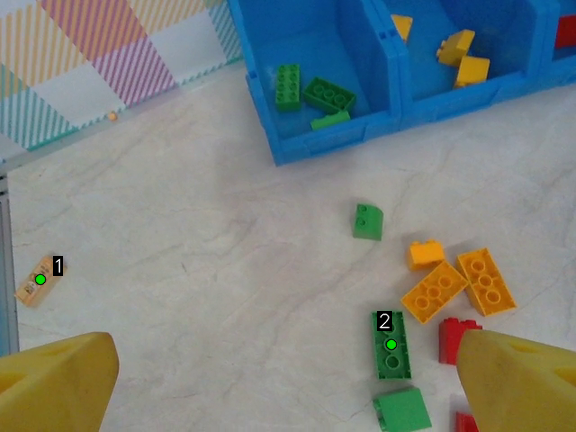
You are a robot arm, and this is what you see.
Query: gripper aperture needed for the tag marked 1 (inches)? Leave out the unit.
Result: 1.3
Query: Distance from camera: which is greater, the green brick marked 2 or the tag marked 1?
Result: tag
